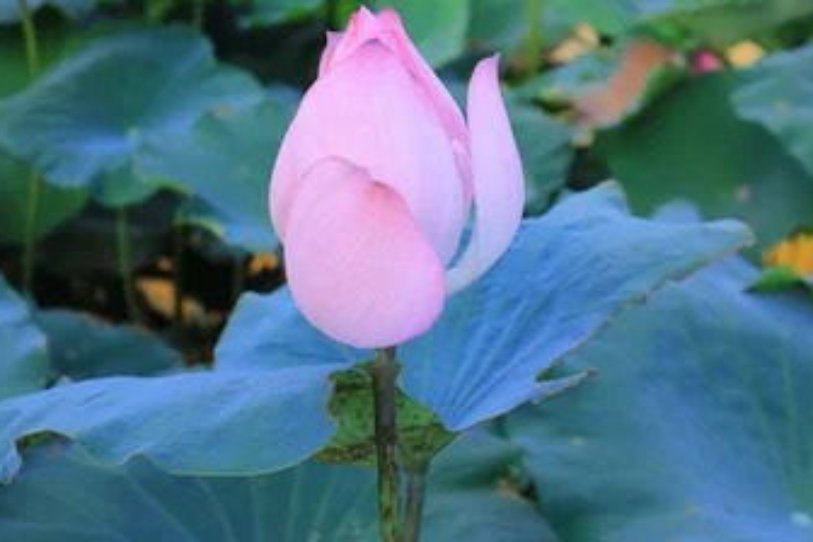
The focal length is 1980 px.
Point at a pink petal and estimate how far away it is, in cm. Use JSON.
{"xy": [489, 177], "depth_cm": 80.8}
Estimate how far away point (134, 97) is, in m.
1.552
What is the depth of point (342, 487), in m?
1.102
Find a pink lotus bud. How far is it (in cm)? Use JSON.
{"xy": [390, 187], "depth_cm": 78.9}
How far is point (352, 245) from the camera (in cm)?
79.0
